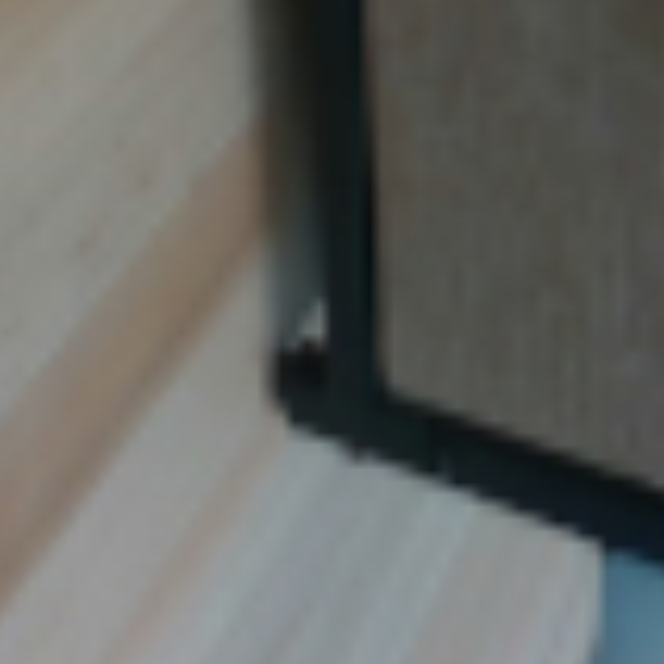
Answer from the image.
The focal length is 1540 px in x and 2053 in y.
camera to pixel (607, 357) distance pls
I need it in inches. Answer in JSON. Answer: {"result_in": 15.7}
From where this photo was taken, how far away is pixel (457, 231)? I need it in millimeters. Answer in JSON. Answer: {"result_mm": 410}
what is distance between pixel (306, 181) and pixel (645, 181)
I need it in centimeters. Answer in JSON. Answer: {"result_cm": 12.6}
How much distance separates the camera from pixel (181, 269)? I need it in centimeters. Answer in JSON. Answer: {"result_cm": 41.7}
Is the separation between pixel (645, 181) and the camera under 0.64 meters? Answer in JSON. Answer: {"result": true}
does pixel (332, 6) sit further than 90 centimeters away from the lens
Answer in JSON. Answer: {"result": false}
